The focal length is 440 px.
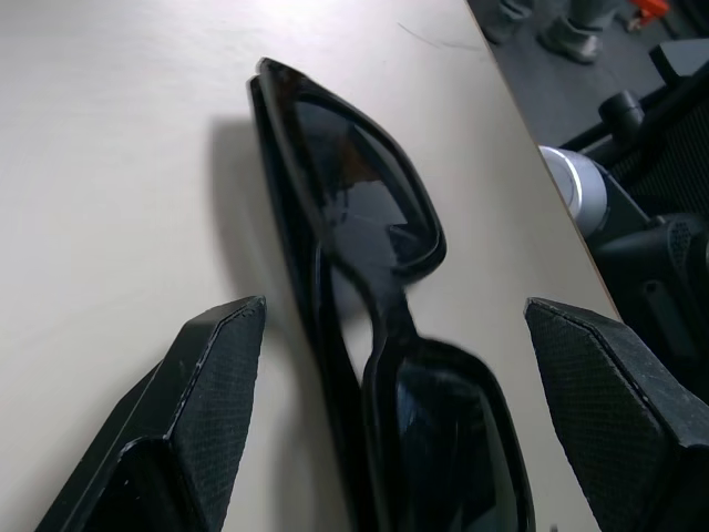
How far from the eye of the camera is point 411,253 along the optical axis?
122 mm

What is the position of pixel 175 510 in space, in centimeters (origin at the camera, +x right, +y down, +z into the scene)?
(-2.6, 3.5, 6.2)

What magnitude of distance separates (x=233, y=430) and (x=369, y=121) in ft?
0.32

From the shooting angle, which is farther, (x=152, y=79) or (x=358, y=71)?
(x=358, y=71)

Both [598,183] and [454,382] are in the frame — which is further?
[598,183]

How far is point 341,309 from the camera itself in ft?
0.38

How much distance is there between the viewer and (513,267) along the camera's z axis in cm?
14.6

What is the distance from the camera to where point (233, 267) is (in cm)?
11.2

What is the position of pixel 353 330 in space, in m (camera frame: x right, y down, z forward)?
(0.000, 0.017, 0.115)

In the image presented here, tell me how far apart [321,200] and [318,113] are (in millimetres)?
30

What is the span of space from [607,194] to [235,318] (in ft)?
1.06

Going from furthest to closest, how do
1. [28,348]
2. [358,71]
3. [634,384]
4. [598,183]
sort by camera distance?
[598,183], [358,71], [28,348], [634,384]

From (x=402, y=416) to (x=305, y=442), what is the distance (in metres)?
0.02

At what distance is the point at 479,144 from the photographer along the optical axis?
166 millimetres

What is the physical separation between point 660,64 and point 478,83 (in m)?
0.51

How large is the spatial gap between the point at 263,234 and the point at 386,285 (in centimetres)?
3.7

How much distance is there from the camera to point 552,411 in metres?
0.09

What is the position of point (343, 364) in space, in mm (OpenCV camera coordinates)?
(-3, 24, 106)

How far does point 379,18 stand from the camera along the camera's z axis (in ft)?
0.58

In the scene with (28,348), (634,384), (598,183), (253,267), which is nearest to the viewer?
(634,384)

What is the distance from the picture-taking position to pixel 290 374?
10.5cm

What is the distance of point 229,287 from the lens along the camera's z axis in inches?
4.31
